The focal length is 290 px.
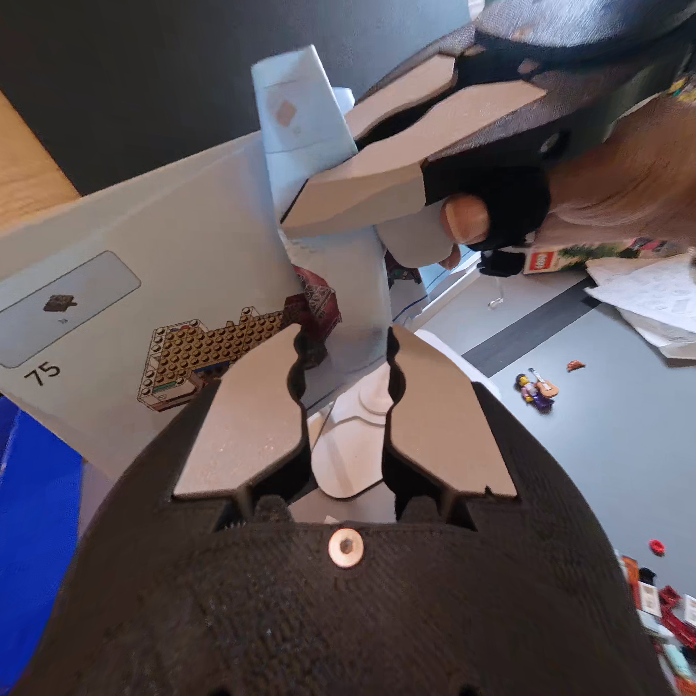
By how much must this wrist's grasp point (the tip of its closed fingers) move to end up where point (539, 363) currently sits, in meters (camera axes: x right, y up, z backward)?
(0.232, -0.028, -0.209)

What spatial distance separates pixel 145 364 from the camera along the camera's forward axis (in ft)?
0.421

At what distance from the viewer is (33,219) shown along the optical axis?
105 millimetres

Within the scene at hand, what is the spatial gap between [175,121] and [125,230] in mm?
61

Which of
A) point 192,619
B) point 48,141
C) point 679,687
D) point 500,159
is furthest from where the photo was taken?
point 679,687

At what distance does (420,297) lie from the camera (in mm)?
201

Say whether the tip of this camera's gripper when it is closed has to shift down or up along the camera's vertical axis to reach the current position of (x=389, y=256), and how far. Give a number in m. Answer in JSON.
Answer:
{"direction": "up", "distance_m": 0.041}

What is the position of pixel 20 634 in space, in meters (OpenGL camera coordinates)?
(-0.236, -0.206, -0.210)

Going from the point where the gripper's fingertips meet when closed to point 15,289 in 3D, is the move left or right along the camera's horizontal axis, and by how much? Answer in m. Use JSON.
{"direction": "left", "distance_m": 0.117}

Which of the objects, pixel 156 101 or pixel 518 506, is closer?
pixel 518 506

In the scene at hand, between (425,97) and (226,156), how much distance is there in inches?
3.10

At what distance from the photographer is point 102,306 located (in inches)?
4.53

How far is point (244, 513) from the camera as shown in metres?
0.064

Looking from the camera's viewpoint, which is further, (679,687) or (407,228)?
(679,687)

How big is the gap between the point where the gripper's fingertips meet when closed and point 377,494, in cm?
20.6

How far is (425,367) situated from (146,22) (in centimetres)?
18.1

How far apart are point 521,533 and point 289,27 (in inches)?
8.73

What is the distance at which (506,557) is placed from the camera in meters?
0.049

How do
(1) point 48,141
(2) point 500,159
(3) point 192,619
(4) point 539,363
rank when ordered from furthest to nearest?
(4) point 539,363, (1) point 48,141, (2) point 500,159, (3) point 192,619

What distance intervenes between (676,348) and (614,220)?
1.000ft

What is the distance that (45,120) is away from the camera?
0.110 meters

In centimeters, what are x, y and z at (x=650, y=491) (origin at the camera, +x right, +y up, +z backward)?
(25.0, -11.8, -24.1)

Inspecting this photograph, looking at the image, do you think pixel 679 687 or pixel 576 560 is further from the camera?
pixel 679 687

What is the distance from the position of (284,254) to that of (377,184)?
0.186ft

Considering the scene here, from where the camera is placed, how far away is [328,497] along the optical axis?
28.9 centimetres

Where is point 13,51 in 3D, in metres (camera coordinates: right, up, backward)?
(-0.119, 0.106, -0.104)

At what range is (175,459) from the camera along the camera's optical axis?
0.224 ft
